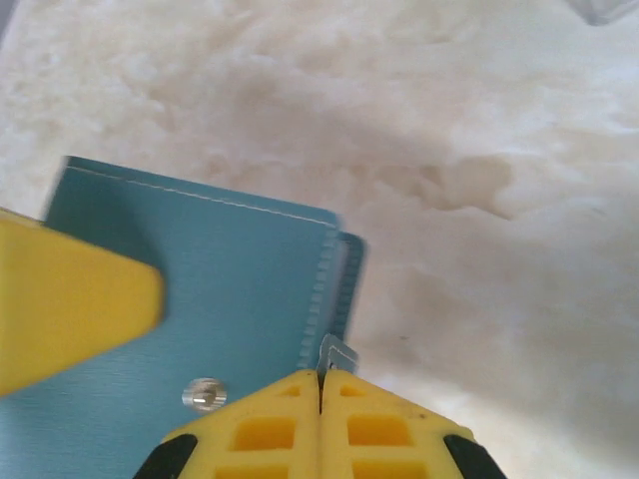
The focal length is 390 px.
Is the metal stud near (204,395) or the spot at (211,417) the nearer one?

The spot at (211,417).

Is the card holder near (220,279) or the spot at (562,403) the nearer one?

The card holder near (220,279).

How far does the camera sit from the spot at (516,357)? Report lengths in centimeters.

Around 15.1 cm.

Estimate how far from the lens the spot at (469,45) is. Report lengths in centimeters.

Around 18.5 cm.

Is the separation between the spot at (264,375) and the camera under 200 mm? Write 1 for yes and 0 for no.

1

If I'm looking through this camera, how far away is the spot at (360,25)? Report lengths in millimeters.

Around 215 mm.

